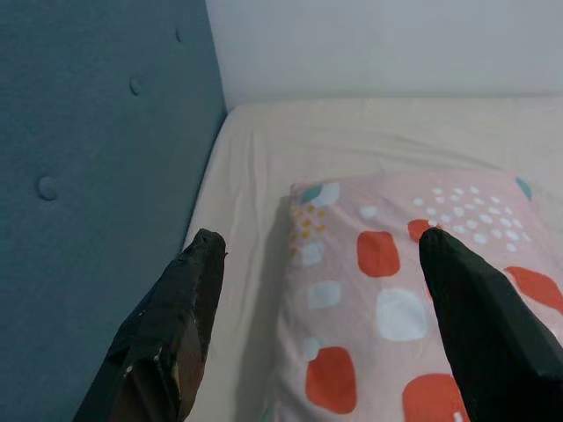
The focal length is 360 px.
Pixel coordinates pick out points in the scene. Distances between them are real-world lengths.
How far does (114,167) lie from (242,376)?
0.30 m

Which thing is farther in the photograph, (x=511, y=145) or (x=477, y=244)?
(x=511, y=145)

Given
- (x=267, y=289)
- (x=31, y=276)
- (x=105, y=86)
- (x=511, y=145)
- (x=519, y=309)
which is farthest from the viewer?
(x=511, y=145)

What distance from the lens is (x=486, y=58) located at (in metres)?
0.88

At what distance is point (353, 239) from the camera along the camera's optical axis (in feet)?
1.39

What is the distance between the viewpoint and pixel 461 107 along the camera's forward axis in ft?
2.88

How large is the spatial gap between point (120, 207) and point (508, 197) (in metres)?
0.48

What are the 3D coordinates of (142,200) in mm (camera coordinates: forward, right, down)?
(457, -182, -12)

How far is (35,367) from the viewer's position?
0.903 feet

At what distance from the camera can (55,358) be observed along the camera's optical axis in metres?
0.30

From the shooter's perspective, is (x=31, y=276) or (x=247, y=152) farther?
(x=247, y=152)

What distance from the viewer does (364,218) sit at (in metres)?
0.45

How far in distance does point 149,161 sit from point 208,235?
1.369ft

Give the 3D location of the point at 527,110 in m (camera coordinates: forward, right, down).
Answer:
(0.865, 0.587, -0.240)

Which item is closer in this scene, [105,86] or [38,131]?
[38,131]

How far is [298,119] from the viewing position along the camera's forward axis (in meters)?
0.88

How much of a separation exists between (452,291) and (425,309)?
273mm

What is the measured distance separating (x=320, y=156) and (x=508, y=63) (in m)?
0.54

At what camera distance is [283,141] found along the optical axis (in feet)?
2.70

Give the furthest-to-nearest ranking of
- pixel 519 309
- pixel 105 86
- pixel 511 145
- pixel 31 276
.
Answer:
pixel 511 145
pixel 105 86
pixel 31 276
pixel 519 309

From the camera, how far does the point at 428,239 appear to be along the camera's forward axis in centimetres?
10.4

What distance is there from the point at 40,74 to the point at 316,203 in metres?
0.35

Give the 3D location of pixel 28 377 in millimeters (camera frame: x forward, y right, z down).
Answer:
(269, -193, 127)
